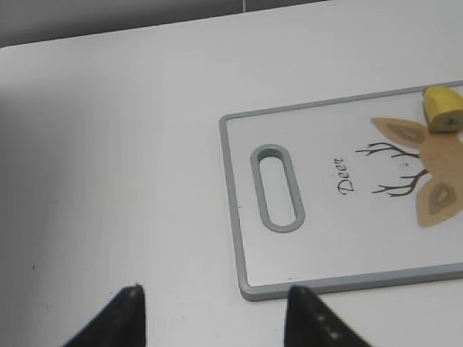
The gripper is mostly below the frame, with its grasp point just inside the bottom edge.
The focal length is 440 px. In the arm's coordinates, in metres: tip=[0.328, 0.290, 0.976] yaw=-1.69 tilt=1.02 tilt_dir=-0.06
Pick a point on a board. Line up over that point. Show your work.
Board: pixel (276, 261)
Where the gripper would land: below the image
Offset right in the image ≈ 0.037 m
Offset up in the image ≈ 0.140 m
Image right, in the arm's axes = (cos(yaw), sin(yaw)) = (cos(-1.69), sin(-1.69)) = (-0.119, -0.993)
Image up, in the arm's axes = (-sin(yaw), cos(yaw)) = (0.993, -0.119)
Move = offset right × image right + offset up × image up = 0.037 × (-0.119, -0.993) + 0.140 × (0.993, -0.119) = (0.135, -0.053) m
Goal = tip + move = (0.328, 0.290) + (0.135, -0.053) = (0.463, 0.237) m
Distance to move = √(0.135² + (-0.053)²) = 0.145 m
Already lined up (within 0.02 m)? 0.145 ≥ 0.02, so no
